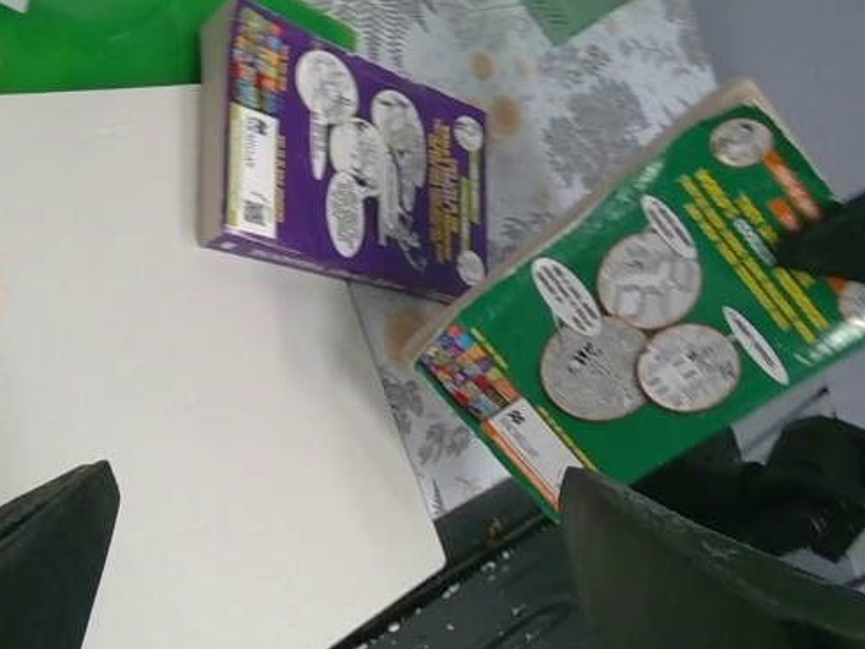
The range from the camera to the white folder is thirty-seven centimetres.
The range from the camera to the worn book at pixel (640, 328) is thirty-six centimetres.
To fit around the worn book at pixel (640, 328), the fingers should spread thirteen centimetres.
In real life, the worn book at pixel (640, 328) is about nineteen centimetres long.
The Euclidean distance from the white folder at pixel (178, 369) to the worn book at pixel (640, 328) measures twenty-two centimetres.
